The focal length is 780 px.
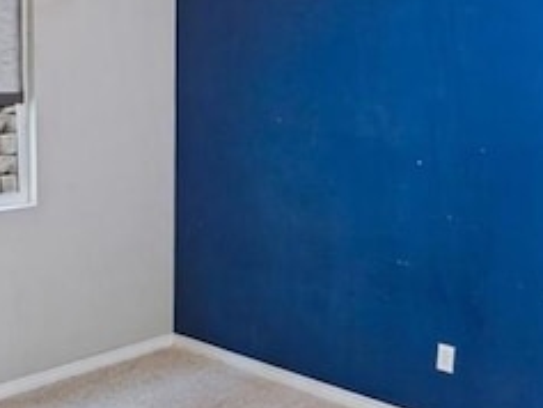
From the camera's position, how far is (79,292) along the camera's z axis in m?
3.76

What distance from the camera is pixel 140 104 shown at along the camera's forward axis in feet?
12.9

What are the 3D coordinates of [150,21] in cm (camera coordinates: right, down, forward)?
(-63, -93, 392)

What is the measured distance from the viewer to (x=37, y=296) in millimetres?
3574

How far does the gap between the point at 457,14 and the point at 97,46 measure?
5.37 ft

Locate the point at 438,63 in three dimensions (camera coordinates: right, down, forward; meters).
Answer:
(0.65, -0.56, 3.19)

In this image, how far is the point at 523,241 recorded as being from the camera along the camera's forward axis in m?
3.06

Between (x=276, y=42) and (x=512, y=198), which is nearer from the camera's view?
(x=512, y=198)

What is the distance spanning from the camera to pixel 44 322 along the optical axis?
3615 mm

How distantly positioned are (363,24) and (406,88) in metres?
0.35

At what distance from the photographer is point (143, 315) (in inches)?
162

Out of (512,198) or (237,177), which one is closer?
(512,198)

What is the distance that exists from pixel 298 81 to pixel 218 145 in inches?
22.8

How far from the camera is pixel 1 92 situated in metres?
3.35

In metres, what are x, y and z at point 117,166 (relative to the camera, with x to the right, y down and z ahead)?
(-0.78, -0.19, 3.87)

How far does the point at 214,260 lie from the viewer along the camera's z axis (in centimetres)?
407

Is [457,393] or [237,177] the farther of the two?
[237,177]

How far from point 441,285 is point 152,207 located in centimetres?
156

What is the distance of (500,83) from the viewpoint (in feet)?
10.0

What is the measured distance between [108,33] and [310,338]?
5.73 ft

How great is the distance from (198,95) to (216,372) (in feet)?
4.63
